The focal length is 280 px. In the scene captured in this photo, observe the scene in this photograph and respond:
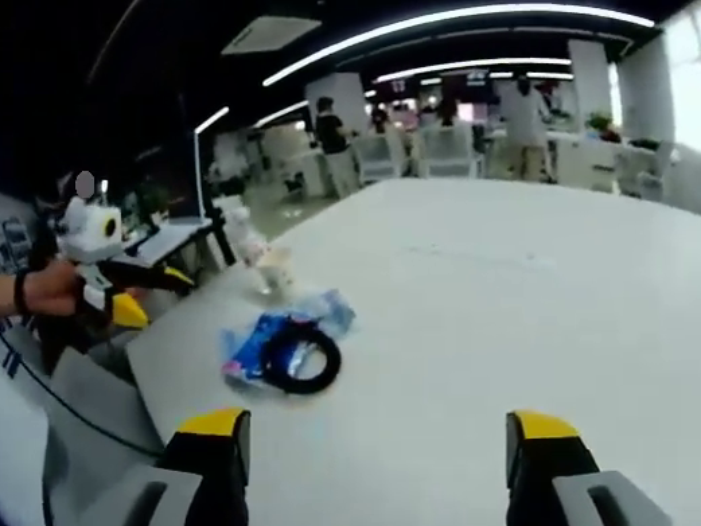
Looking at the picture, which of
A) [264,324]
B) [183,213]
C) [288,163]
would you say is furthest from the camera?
[288,163]

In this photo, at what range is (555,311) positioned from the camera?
330mm

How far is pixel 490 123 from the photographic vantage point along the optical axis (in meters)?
2.654

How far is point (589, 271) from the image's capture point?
0.377m

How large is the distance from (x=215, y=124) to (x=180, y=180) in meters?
4.899

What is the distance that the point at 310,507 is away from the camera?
194mm

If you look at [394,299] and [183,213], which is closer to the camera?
[394,299]

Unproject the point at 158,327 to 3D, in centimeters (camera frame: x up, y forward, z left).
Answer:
(-14.5, 56.8, 46.9)

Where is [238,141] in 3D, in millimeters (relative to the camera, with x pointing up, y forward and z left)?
(2311, 4806, 2131)

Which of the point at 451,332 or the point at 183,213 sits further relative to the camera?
the point at 183,213

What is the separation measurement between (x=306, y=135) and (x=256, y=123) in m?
1.014

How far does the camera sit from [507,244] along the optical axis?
52.0 cm

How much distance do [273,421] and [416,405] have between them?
16.9 centimetres

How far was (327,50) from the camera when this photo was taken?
3363 millimetres

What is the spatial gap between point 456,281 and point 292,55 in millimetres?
4707

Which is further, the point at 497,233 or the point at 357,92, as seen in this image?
the point at 357,92

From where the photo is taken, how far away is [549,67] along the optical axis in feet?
11.067

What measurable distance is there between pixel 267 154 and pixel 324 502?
219.05 inches

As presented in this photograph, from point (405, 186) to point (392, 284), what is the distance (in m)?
0.686

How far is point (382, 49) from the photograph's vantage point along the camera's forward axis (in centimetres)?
390.1

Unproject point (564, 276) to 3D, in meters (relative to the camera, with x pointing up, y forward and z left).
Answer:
(-0.017, 0.388, -0.361)

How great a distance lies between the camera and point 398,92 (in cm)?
301.8

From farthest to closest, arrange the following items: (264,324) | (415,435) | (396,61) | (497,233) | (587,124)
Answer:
(396,61)
(587,124)
(497,233)
(264,324)
(415,435)
